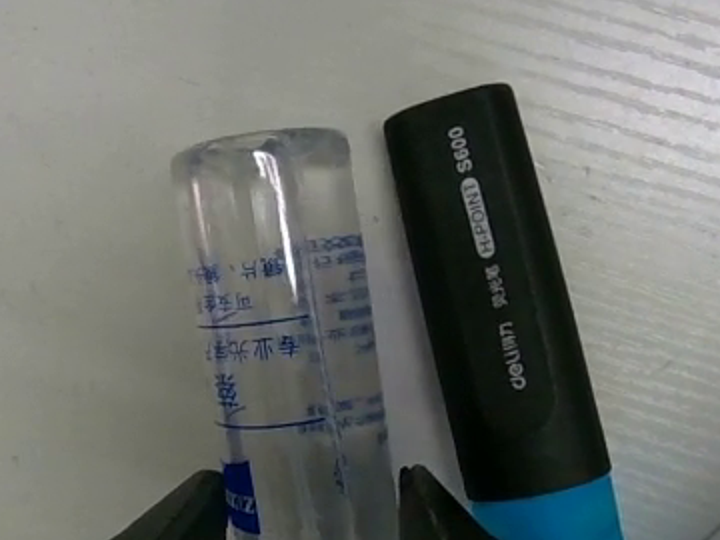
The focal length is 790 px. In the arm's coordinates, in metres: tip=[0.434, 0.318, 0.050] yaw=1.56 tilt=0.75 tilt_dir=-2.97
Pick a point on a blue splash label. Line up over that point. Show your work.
Blue splash label: at (241, 495)
Going straight down, the gripper lands at: (312, 484)
Error right in the image ≈ -0.009 m
Error up in the image ≈ 0.002 m
Image right, in the arm's axes = (cos(yaw), sin(yaw)) = (cos(1.56), sin(1.56)) = (0.011, 1.000)
Image up, in the arm's axes = (-sin(yaw), cos(yaw)) = (-1.000, 0.011)
Move = error right * image right + error up * image up = -0.009 * (0.011, 1.000) + 0.002 * (-1.000, 0.011) = (-0.002, -0.009) m
Goal = tip + move = (0.434, 0.318) + (-0.002, -0.009) = (0.432, 0.309) m
Distance to move = sqrt((-0.002)^2 + (-0.009)^2) = 0.009 m
Lined up to begin with (within 0.02 m)? 0.009 < 0.02, so yes
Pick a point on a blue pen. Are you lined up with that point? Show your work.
Blue pen: at (533, 457)
Going straight down, the gripper lands at: (312, 484)
Error right in the image ≈ 0.041 m
Error up in the image ≈ 0.005 m
Image right, in the arm's axes = (cos(yaw), sin(yaw)) = (cos(1.56), sin(1.56)) = (0.011, 1.000)
Image up, in the arm's axes = (-sin(yaw), cos(yaw)) = (-1.000, 0.011)
Move = error right * image right + error up * image up = 0.041 * (0.011, 1.000) + 0.005 * (-1.000, 0.011) = (-0.005, 0.041) m
Goal = tip + move = (0.434, 0.318) + (-0.005, 0.041) = (0.429, 0.359) m
Distance to move = sqrt((-0.005)^2 + 0.041^2) = 0.041 m
Lined up (within 0.02 m)? 0.041 >= 0.02, so no
